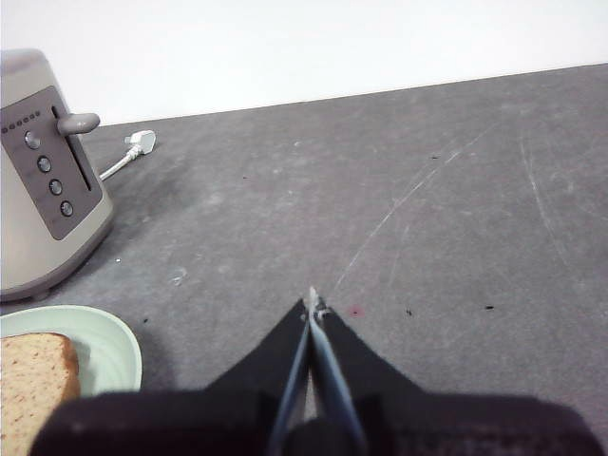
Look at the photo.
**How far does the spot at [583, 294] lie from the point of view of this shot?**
28.8 cm

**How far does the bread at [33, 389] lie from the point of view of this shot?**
25.7 cm

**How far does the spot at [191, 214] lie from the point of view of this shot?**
46.5 cm

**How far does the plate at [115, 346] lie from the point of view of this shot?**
29.0 cm

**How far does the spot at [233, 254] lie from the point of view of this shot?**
38.8 cm

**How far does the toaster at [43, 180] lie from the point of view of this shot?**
34.7 cm

